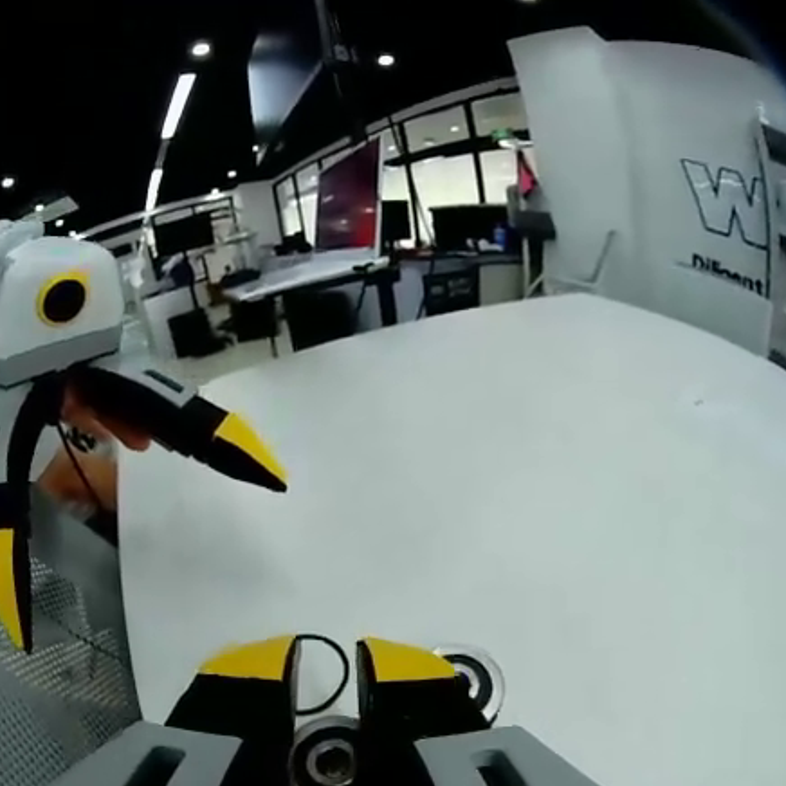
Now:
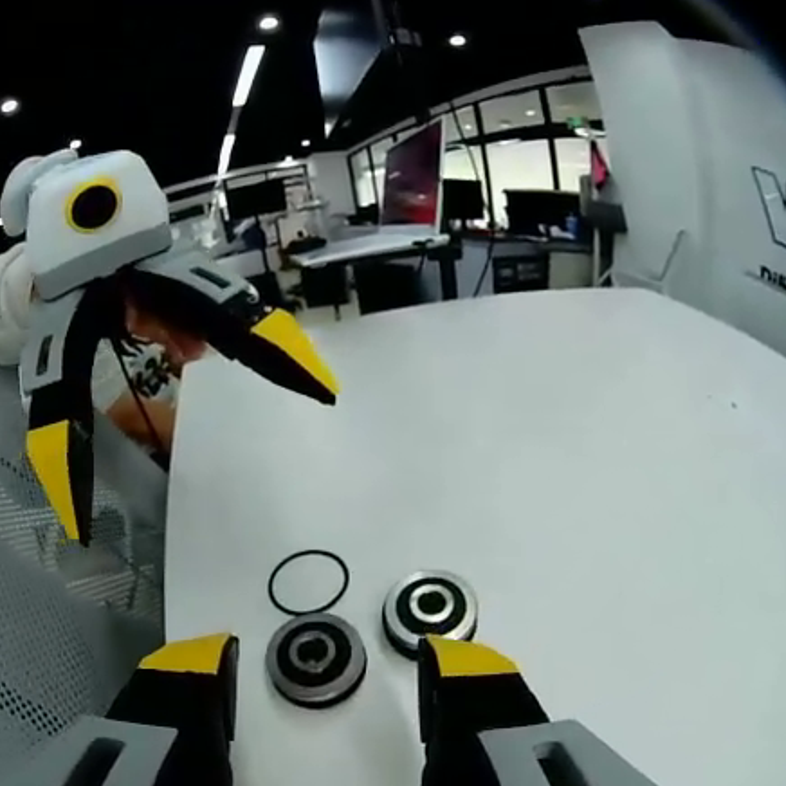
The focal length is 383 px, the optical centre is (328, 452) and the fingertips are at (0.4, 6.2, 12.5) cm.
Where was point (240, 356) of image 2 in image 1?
[195, 452]
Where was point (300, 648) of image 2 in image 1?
[318, 759]
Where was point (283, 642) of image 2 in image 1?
[299, 752]
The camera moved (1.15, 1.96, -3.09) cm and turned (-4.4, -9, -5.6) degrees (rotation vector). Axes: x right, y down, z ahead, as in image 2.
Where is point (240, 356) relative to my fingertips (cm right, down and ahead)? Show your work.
In image 1: (195, 452)
Lens distortion: too large to triangulate
Depth by eye ≈ 17.2 cm
Right of the camera ≈ -4.1 cm
Down from the camera ≈ -4.5 cm
From the fingertips = (right, down, depth) − fingertips = (-4.1, -4.5, 17.2) − (0.4, 6.2, 12.5) = (-4.5, -10.7, 4.7) cm
Is that point where the fingertips would close? no
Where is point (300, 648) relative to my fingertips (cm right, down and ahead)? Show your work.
In image 1: (318, 759)
Lens distortion: too large to triangulate
Depth by eye ≈ 14.5 cm
Right of the camera ≈ -1.2 cm
Down from the camera ≈ 8.2 cm
From the fingertips = (right, down, depth) − fingertips = (-1.2, 8.2, 14.5) − (0.4, 6.2, 12.5) = (-1.6, 2.0, 2.0) cm
Is that point where the fingertips would close? no
